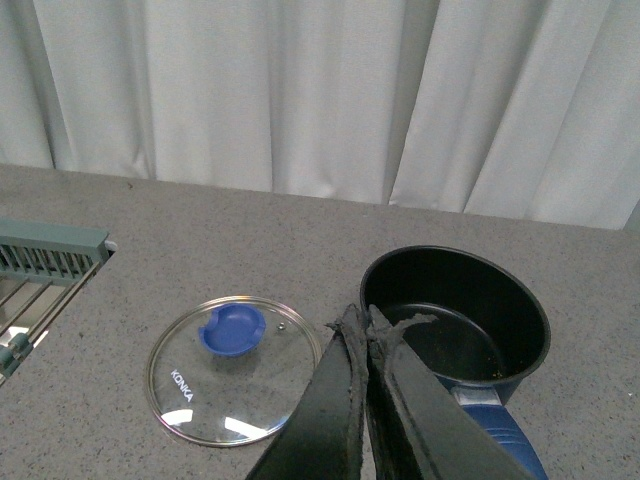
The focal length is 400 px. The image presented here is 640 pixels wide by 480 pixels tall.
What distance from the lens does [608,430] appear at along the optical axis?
14.24 inches

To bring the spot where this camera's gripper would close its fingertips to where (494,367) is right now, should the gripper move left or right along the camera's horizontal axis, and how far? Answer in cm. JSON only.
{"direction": "right", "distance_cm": 16.8}

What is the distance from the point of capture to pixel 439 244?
23.01 inches

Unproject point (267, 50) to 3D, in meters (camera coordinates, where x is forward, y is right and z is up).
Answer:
(0.548, -0.072, 0.270)

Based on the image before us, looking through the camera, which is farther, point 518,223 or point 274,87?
point 518,223

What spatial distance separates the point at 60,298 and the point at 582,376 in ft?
2.109

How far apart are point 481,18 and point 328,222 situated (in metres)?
0.333

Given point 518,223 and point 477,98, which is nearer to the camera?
point 477,98

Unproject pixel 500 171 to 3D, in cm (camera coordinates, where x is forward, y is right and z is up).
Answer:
(60.2, 27.4, 11.3)

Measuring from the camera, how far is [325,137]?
0.613 m

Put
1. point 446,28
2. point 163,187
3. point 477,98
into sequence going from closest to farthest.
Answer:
point 446,28 → point 477,98 → point 163,187

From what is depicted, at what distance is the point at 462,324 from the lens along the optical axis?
0.445 metres

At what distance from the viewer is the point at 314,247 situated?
55.8 cm

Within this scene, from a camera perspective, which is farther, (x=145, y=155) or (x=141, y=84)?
(x=145, y=155)

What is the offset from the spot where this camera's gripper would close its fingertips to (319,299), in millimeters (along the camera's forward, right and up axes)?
(374, -11, -45)

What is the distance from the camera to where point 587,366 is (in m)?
0.420

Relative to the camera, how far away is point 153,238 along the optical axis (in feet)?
1.823

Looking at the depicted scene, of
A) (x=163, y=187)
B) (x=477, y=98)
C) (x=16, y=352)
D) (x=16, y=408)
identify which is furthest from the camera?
(x=163, y=187)

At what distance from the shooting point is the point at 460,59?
1.678ft

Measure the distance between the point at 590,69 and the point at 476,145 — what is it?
0.544 ft

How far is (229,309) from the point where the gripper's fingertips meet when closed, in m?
0.301

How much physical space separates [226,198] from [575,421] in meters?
0.539

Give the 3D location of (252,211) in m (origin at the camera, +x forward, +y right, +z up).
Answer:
(0.626, -0.105, 0.054)

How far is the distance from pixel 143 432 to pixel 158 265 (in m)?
0.228

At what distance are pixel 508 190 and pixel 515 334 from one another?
0.309 meters

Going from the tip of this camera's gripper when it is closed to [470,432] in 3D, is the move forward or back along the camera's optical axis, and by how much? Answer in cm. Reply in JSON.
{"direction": "back", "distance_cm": 4.0}

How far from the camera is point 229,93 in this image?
0.581 metres
